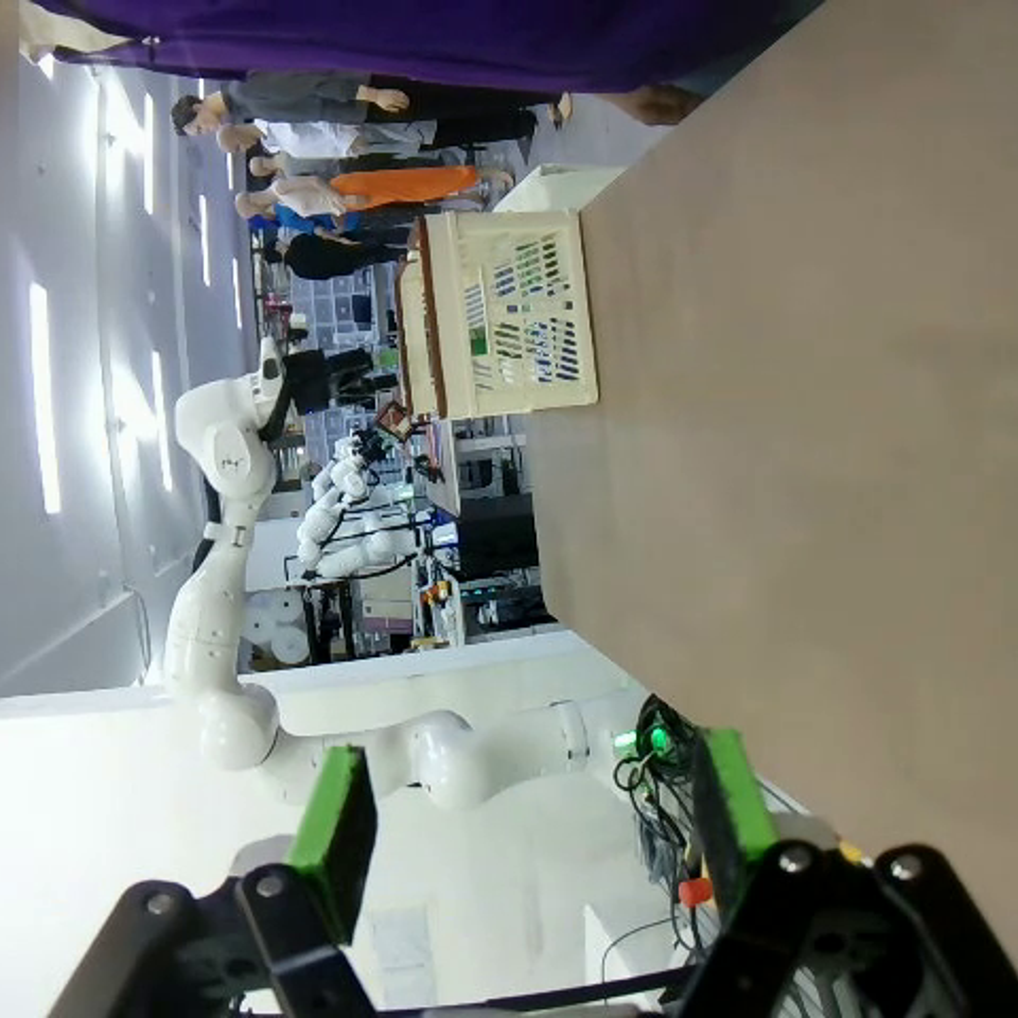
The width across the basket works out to 17.7 centimeters.
